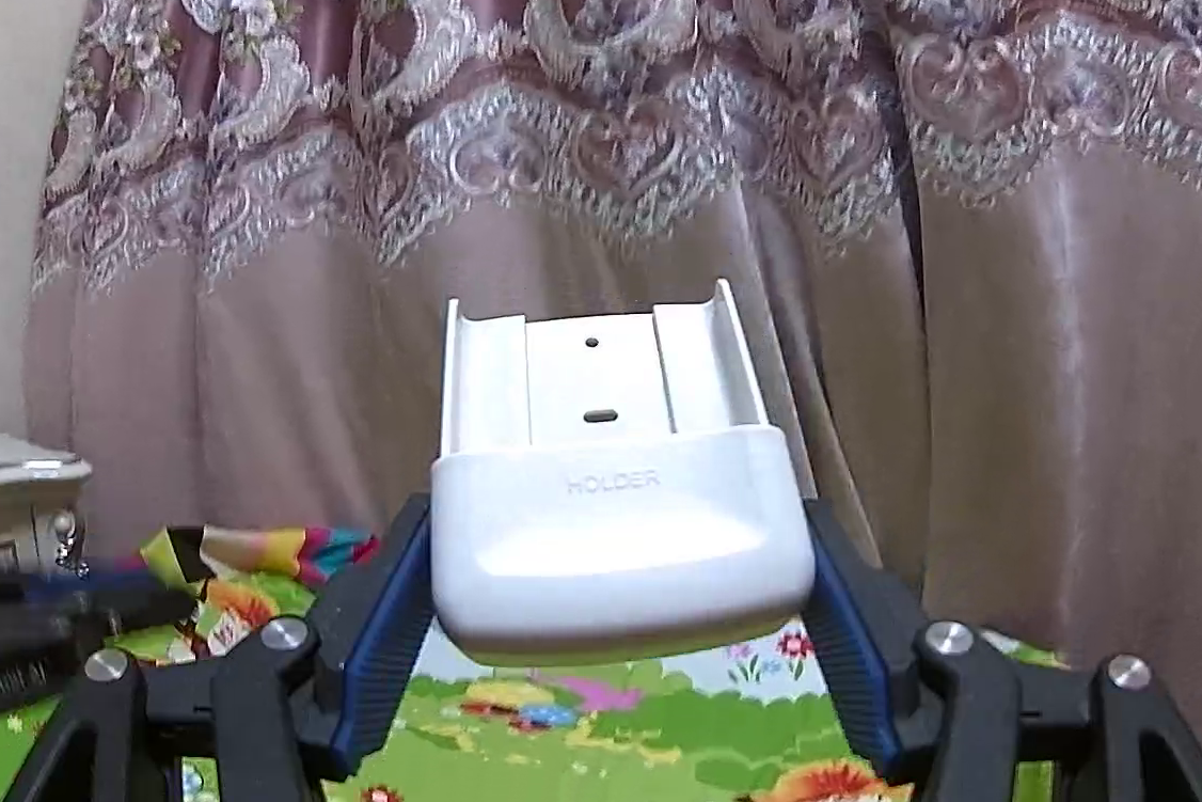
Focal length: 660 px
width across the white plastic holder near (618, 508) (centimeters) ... 6
